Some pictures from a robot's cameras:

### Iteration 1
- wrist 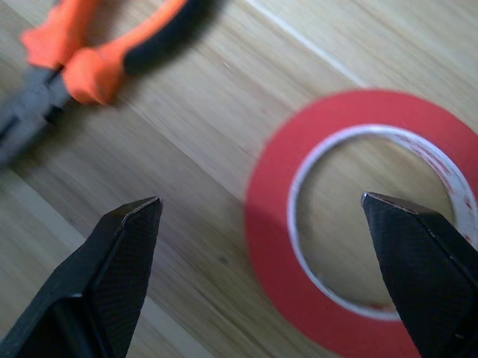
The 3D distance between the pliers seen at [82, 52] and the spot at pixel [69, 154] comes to 4.2 cm.

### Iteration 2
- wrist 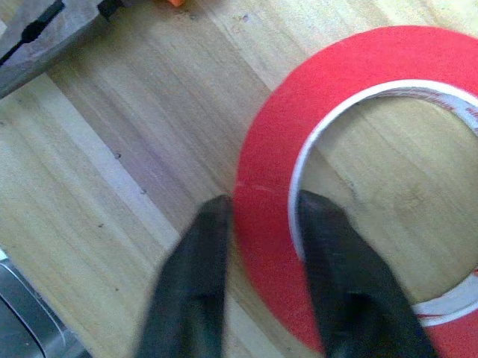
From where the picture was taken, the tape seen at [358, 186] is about 10.8 cm away.
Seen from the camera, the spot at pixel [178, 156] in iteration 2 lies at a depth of 10.7 cm.
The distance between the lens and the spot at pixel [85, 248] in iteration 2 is 10.8 cm.
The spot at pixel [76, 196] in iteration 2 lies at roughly 10.8 cm from the camera.
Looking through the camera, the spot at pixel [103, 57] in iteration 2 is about 10.4 cm away.
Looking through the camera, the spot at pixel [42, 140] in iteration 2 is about 10.6 cm away.
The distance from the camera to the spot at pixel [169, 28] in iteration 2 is 10.3 cm.
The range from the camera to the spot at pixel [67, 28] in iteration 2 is 9.2 cm.
